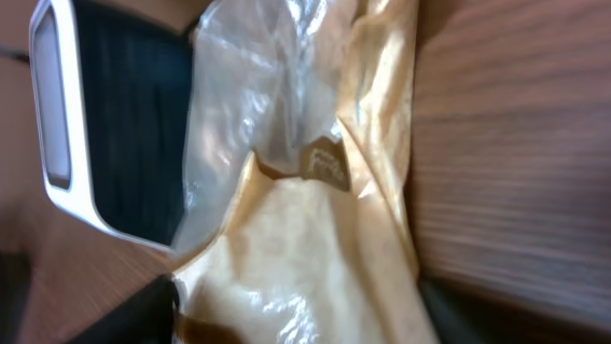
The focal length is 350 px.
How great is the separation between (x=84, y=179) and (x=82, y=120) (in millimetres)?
25

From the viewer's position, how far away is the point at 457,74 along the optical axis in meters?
0.106

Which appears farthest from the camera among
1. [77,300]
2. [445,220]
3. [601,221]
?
[77,300]

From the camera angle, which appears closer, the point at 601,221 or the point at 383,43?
the point at 601,221

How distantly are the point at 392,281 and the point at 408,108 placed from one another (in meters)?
0.053

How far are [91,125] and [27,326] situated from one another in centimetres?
40.4

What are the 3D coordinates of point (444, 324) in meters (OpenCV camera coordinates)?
(0.029, 0.032, 0.074)

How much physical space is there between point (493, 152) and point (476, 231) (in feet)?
0.071

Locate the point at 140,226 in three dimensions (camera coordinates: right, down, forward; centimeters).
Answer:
(-7.7, 2.6, 16.4)

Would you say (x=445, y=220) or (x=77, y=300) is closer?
(x=445, y=220)

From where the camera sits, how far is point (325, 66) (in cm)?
11.6

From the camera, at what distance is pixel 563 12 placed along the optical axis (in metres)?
0.089

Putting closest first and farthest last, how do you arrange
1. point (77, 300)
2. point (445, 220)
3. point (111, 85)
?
point (445, 220) < point (111, 85) < point (77, 300)

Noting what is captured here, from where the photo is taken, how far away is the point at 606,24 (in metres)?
0.082

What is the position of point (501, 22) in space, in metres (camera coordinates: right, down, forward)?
(0.057, -0.044, 0.100)

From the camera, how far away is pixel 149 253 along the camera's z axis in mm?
227

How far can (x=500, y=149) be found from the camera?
0.093 meters

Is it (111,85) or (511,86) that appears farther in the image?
(111,85)

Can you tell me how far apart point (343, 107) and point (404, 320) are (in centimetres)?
6.5

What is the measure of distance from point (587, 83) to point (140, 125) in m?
0.167

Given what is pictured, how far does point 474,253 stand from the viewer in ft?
0.303

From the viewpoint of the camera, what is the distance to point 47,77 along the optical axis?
0.164m

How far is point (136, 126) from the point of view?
16.3 cm
